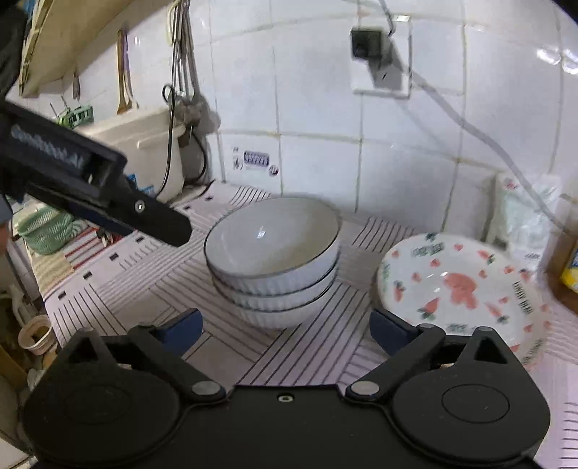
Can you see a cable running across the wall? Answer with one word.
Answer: Yes
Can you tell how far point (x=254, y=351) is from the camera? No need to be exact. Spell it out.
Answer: twenty-three centimetres
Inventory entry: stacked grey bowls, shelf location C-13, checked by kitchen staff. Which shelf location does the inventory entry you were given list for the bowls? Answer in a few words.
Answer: Shelf location C-13
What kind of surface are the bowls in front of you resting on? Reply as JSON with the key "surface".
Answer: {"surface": "tiled countertop"}
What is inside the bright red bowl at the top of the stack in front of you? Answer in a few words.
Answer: The top bowl is grey, and looks empty.
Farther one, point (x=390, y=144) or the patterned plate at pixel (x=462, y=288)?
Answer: point (x=390, y=144)
